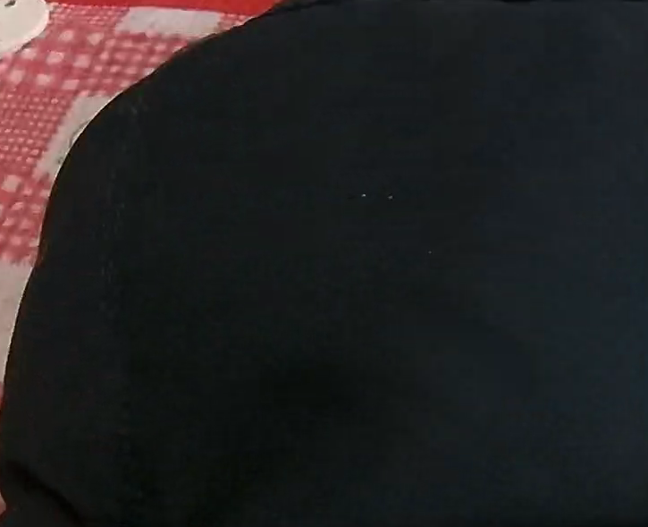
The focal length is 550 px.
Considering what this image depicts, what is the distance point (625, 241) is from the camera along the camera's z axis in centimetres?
9.6

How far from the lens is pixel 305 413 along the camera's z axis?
9.5cm

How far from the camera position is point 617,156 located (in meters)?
0.101

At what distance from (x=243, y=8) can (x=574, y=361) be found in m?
0.194

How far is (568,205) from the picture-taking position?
0.098 metres

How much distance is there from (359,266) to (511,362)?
0.103ft

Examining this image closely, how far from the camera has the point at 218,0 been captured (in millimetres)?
224

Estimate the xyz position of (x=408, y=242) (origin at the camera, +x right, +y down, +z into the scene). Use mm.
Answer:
(15, -4, 100)

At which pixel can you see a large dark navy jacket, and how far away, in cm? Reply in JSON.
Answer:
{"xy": [447, 262], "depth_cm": 9.7}

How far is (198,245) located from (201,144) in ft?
0.073

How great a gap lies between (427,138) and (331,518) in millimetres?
71

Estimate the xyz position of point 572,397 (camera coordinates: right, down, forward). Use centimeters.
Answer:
(4.2, 2.3, 8.9)

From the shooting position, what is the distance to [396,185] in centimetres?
10.4

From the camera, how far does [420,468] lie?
0.088m

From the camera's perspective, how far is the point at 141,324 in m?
0.110
